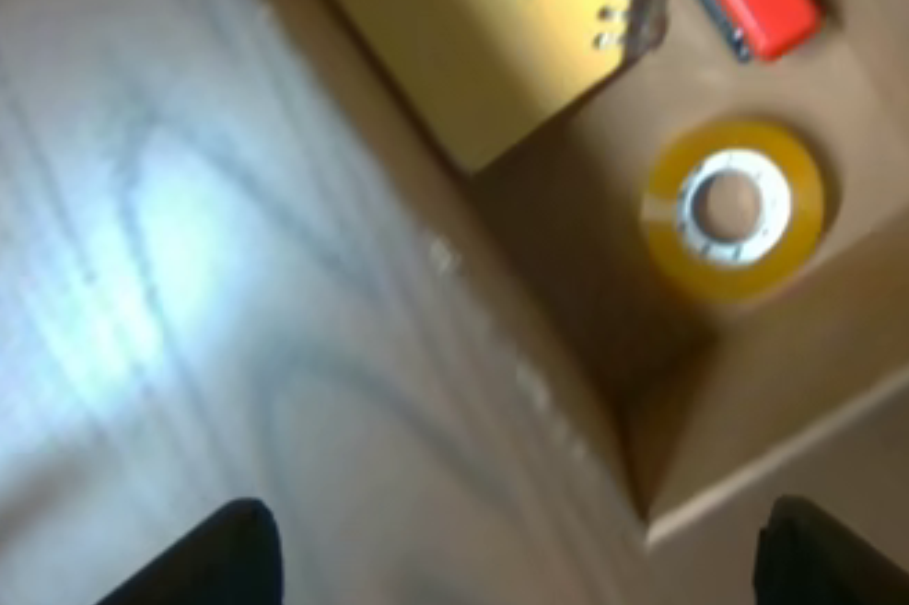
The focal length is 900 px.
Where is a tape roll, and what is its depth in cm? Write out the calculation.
Pixel: (722, 261)
Endpoints: (650, 251), (815, 168)
Size in pixels = √((815 − 650)² + (251 − 168)²) = 185 px
Actual size ≈ 5.6 cm
Distance = focal length × actual size ÷ size in pixels = 900 × 5.6 ÷ 185 = 27.2 cm
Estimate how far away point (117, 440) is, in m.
0.318
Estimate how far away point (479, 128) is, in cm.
28.3
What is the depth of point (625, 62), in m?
0.284
